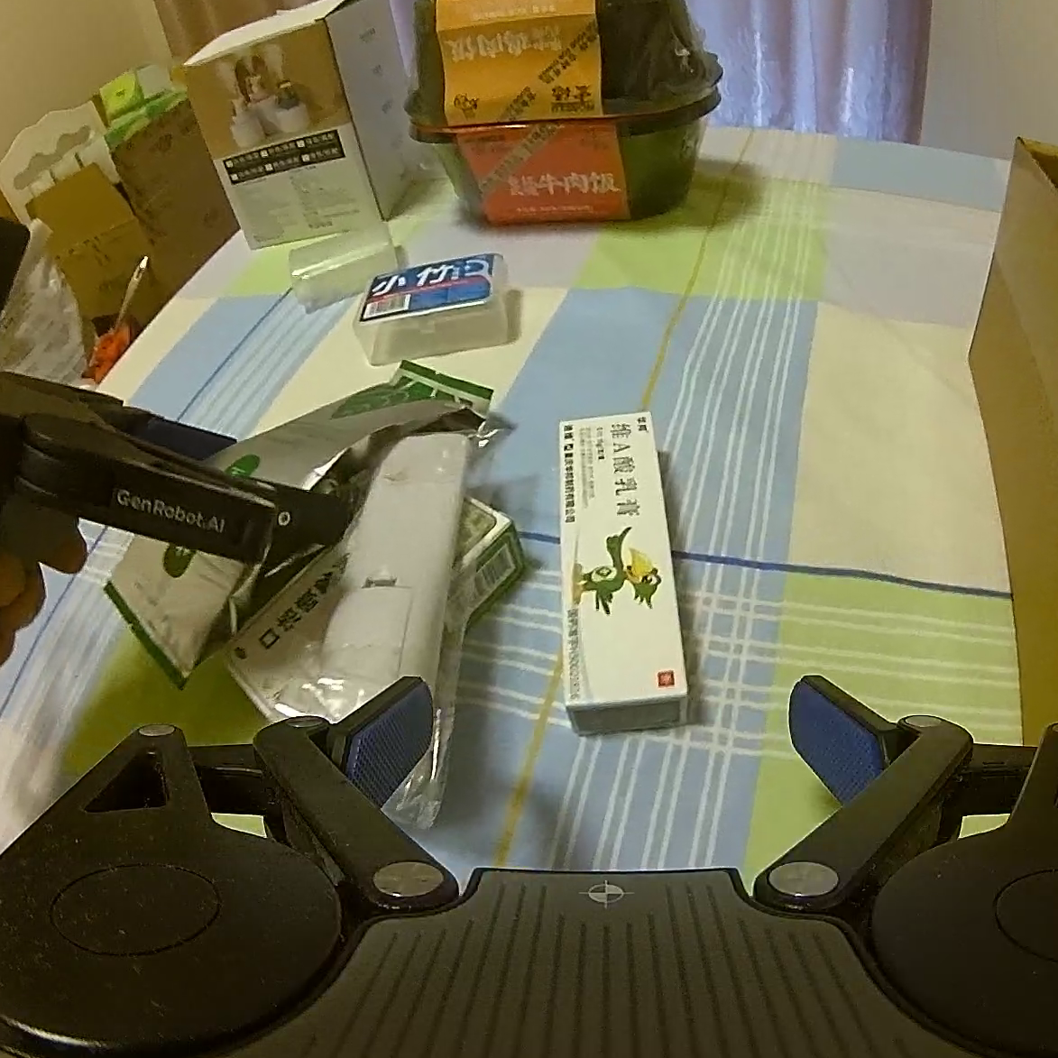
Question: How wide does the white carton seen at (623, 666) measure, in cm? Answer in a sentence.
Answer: Edge to edge, the white carton seen at (623, 666) spans 3.7 cm.

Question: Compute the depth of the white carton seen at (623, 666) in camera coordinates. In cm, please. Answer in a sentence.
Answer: Looking through the camera, the white carton seen at (623, 666) is about 20.8 cm away.

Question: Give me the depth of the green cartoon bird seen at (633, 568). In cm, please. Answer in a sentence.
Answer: The green cartoon bird seen at (633, 568) has a depth from the camera of 22.9 cm.

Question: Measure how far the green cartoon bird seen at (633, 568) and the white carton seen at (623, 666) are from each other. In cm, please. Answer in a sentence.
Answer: The distance from the green cartoon bird seen at (633, 568) to the white carton seen at (623, 666) is 3.6 cm.

